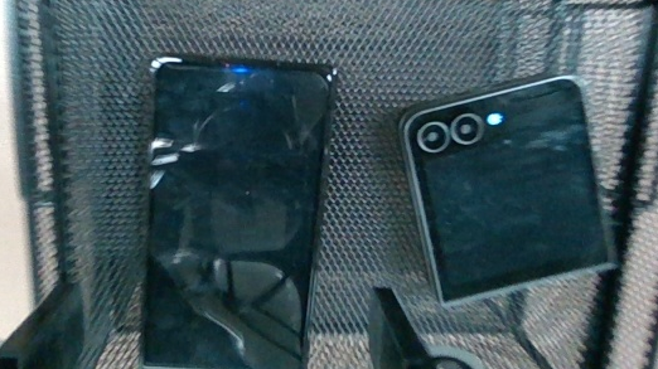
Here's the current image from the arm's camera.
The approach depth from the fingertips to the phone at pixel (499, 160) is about 3.3 cm.
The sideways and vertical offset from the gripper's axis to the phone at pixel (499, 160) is 10.5 cm right and 4.1 cm up.
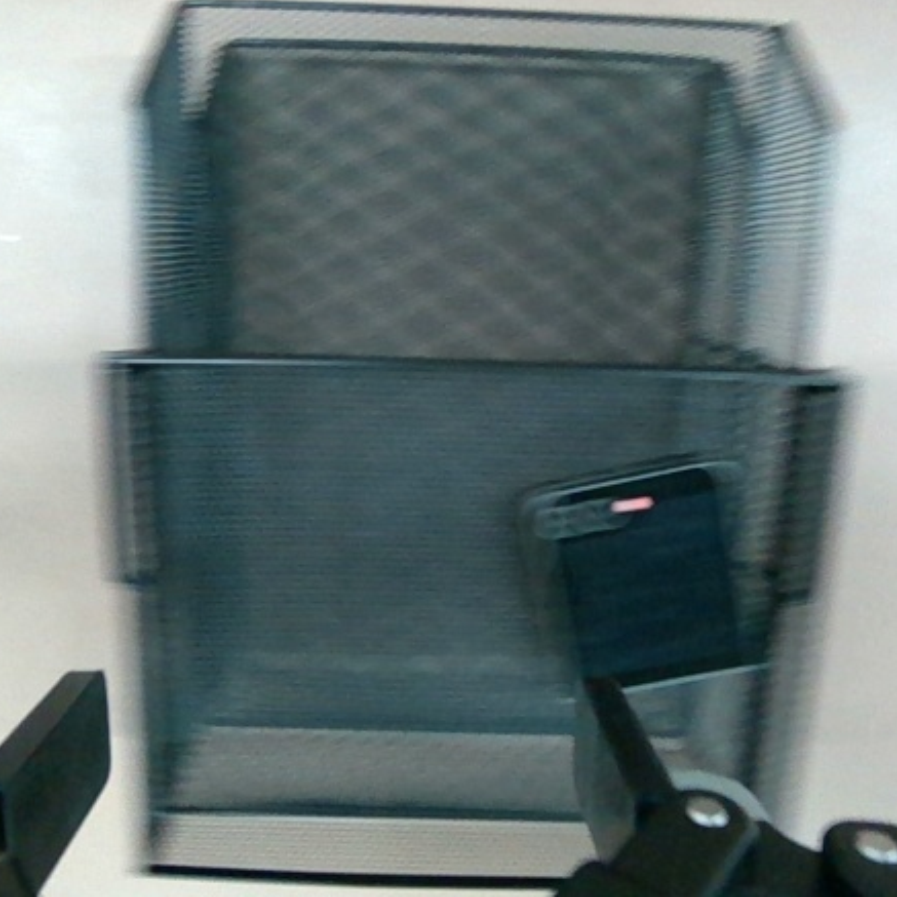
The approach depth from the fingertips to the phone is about 12.6 cm.
